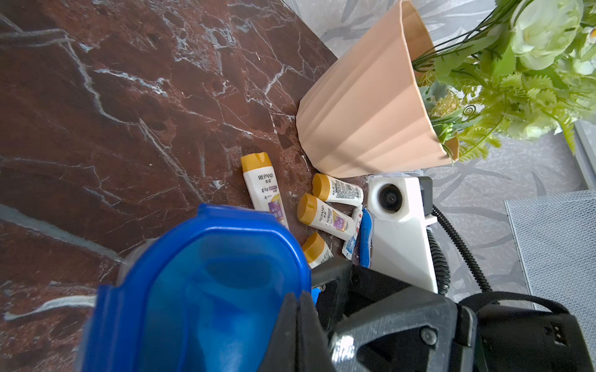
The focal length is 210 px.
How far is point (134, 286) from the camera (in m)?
0.070
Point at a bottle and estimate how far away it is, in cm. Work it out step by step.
Pixel: (259, 179)
Edges: (250, 196), (278, 188)
Span in the image = √((278 − 250)² + (196 − 188)²) = 29 px
True span ≈ 3.7 cm
Distance from the camera = focal length × true span ÷ span in the image = 210 × 3.7 ÷ 29 = 26.8 cm
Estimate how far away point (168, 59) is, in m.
0.228
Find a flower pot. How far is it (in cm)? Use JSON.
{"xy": [363, 123], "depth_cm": 24.6}
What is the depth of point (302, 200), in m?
0.310
